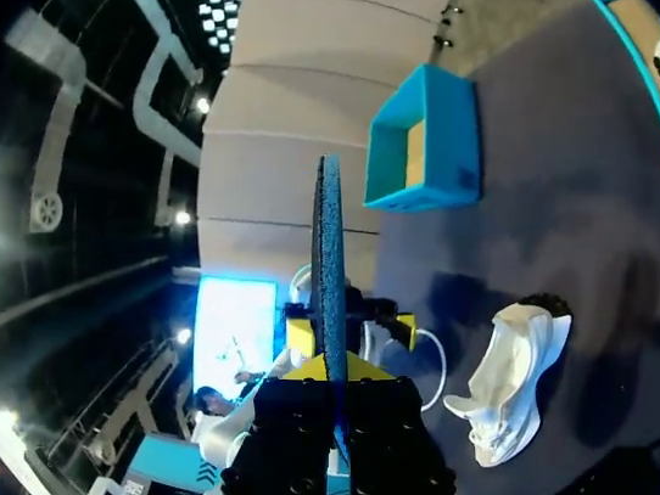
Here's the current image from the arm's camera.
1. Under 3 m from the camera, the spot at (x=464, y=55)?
Yes.
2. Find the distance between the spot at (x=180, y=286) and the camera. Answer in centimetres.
Roughly 506.2 cm from the viewpoint.
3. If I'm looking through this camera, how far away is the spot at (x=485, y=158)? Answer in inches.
The camera is 17.2 in from the spot at (x=485, y=158).
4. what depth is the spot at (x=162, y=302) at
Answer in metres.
I'd say 4.683 m.
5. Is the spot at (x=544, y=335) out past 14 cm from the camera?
Yes.
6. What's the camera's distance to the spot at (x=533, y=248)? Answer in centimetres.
The camera is 31.4 cm from the spot at (x=533, y=248).
